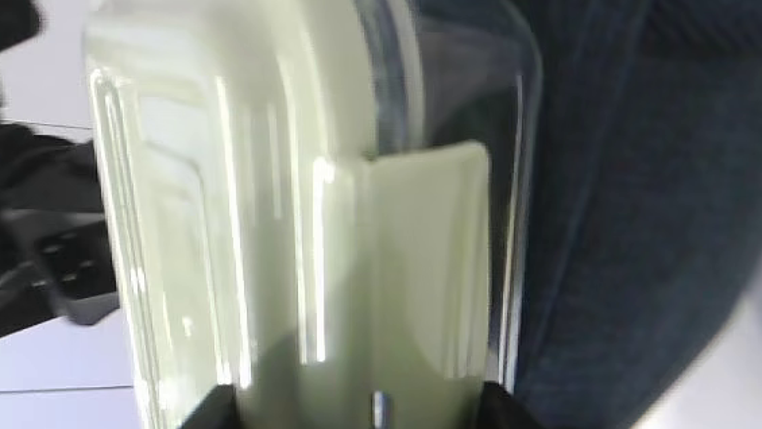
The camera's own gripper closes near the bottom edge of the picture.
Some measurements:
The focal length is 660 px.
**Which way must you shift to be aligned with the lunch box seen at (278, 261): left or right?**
left

